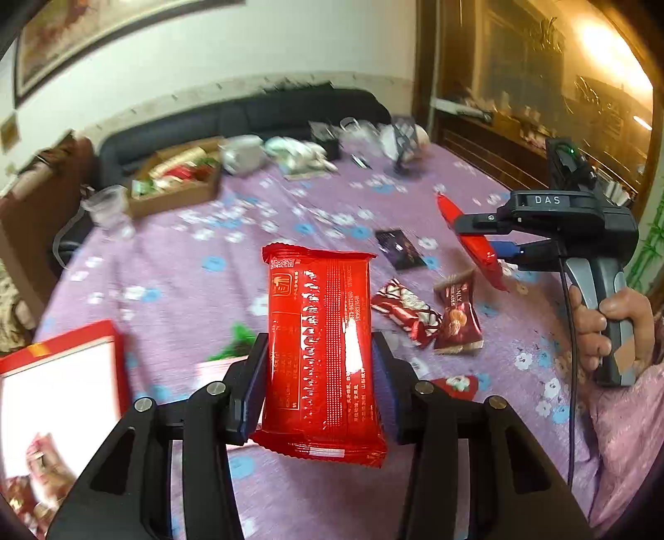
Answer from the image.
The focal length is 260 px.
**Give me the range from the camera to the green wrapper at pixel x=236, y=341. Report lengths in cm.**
19.2 cm

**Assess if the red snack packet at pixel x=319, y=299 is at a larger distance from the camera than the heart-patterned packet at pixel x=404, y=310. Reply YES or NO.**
NO

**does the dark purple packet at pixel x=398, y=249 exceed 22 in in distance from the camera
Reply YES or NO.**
NO

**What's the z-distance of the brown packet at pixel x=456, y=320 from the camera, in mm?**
202 mm

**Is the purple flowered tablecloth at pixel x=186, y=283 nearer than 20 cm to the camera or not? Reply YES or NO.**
NO

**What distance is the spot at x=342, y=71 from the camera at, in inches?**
52.4 in

